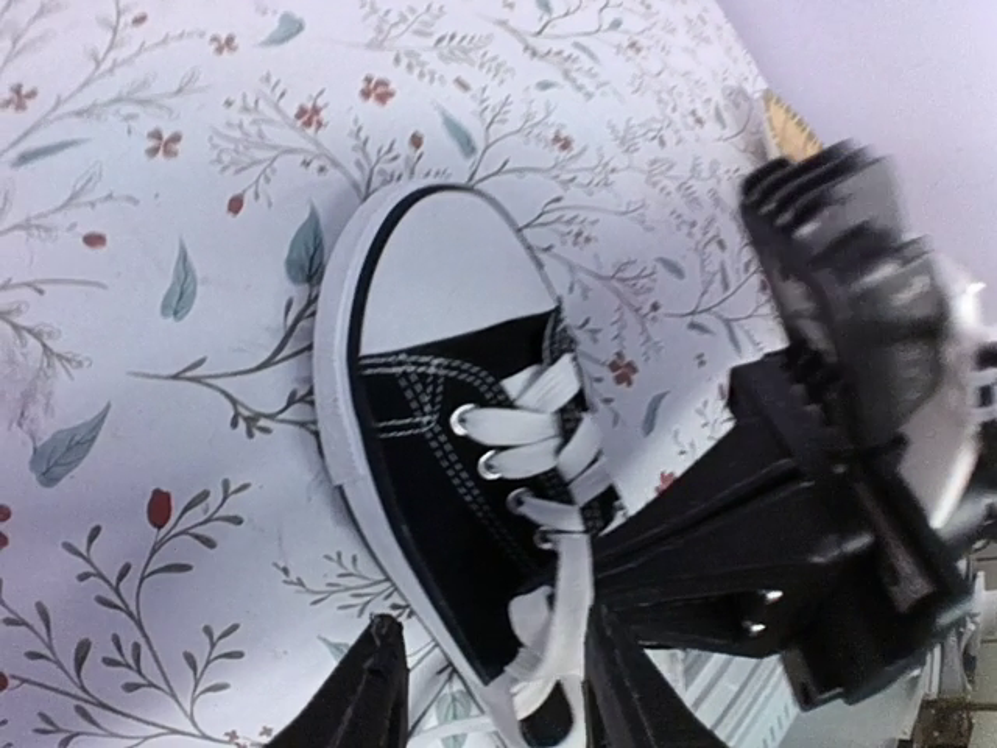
How should the jaws travel relative to themselves to get to the shoe located at 458,429, in cm? Answer in JSON. Positive means right and down and forward.
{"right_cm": -1.1, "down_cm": -0.6, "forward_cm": 6.7}
